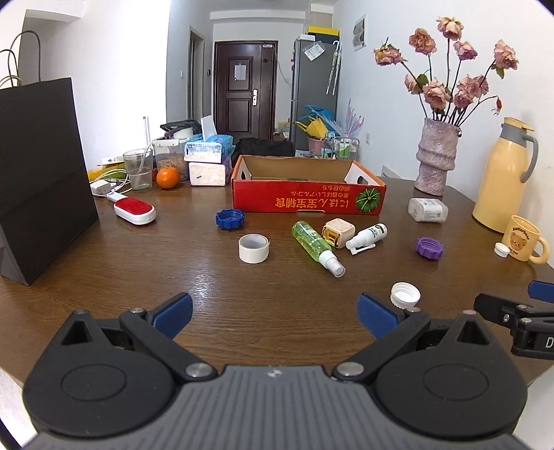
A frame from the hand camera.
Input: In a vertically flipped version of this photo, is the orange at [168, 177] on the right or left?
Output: left
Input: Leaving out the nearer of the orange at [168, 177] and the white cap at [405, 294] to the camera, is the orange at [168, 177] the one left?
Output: yes
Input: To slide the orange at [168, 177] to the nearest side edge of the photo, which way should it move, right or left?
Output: left
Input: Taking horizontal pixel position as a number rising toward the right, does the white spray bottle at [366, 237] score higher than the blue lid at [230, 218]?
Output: yes
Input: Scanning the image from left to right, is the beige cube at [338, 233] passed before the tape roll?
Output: no
